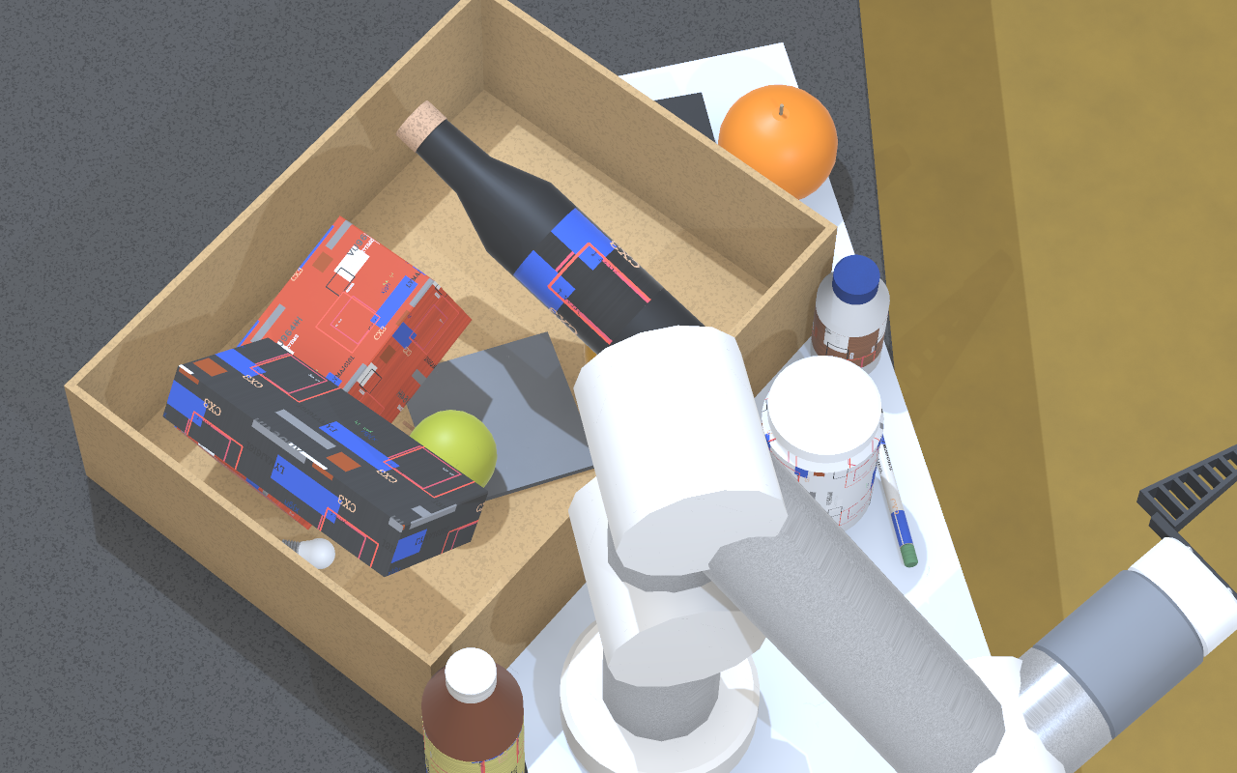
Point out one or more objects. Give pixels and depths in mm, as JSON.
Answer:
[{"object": "pen", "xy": [896, 507], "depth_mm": 2276}, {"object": "jar", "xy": [827, 432], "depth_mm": 2180}]

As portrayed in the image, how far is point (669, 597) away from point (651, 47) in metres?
0.599

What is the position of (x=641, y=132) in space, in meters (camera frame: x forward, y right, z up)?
(2.326, 0.015, 0.168)

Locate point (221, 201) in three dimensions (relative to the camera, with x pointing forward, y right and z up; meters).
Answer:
(2.395, -0.270, 0.126)

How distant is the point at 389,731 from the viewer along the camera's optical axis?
2.206 metres

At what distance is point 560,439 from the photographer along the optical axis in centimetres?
229.8

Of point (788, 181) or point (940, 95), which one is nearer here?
point (788, 181)

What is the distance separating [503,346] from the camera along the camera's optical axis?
2.331m

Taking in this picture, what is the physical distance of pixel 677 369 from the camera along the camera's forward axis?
1884mm

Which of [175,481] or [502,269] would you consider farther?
[502,269]

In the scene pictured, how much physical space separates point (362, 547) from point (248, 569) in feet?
0.453

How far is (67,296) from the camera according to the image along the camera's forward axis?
92.77 inches

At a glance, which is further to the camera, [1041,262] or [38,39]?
[1041,262]

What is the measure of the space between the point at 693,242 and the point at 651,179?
0.053 metres

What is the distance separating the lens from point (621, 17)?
247.4cm

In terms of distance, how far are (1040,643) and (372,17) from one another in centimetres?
70.7

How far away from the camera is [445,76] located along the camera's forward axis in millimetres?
2370

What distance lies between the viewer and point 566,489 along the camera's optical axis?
2286 mm
